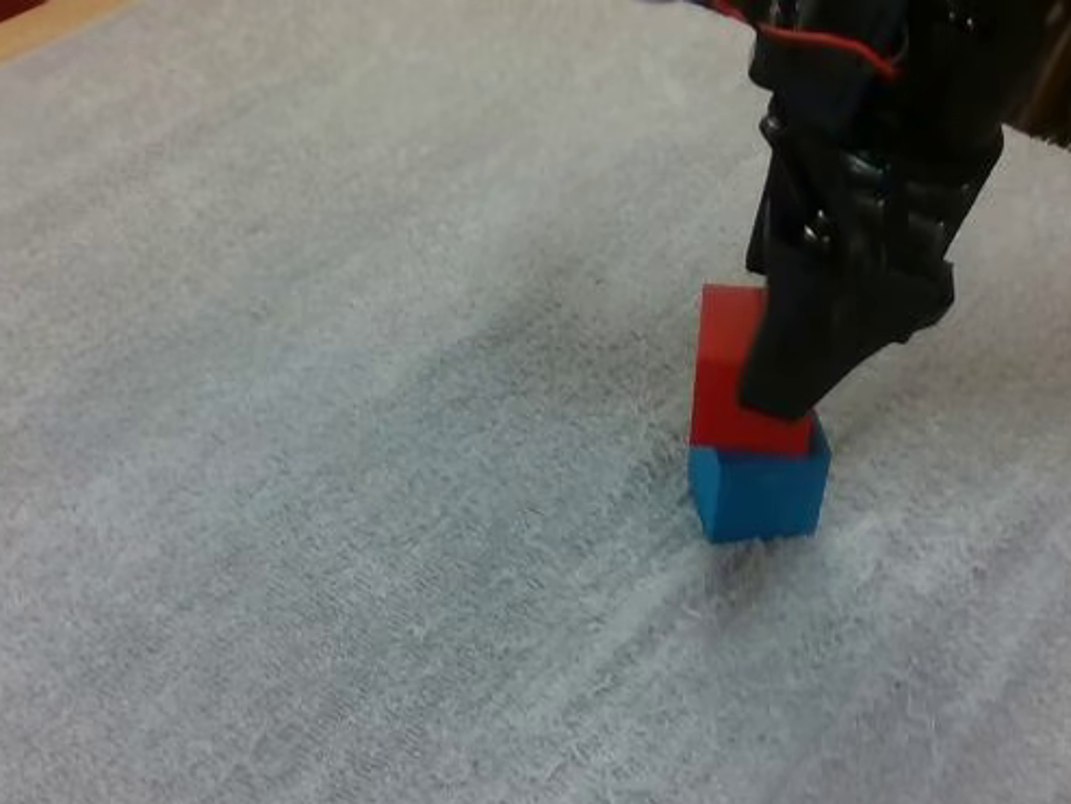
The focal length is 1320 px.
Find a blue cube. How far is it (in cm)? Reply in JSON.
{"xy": [751, 497], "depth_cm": 44.1}
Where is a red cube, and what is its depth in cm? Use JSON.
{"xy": [731, 308], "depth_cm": 42.5}
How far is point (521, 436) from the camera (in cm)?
48.5
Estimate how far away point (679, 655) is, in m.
0.423
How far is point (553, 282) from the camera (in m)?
0.549
